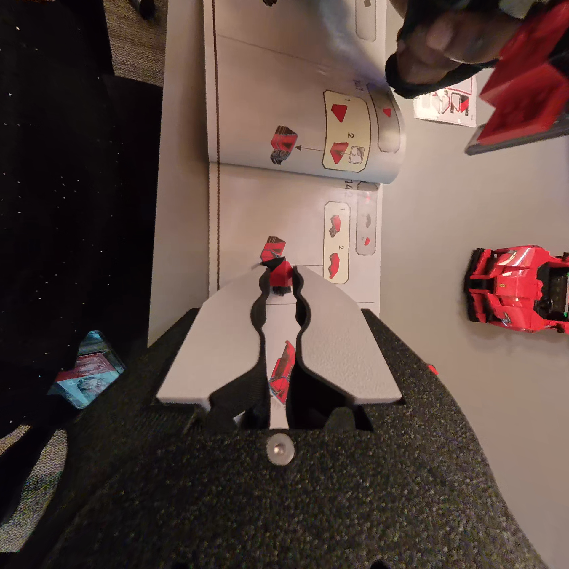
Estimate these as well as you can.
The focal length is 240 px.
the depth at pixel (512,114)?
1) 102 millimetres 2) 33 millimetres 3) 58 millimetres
3)
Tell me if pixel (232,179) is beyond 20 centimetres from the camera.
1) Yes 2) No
2)
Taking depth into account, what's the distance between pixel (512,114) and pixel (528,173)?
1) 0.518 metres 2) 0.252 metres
2)
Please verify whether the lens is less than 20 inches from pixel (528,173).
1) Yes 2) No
1)
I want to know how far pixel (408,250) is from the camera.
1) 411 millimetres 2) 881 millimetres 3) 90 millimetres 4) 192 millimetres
4)
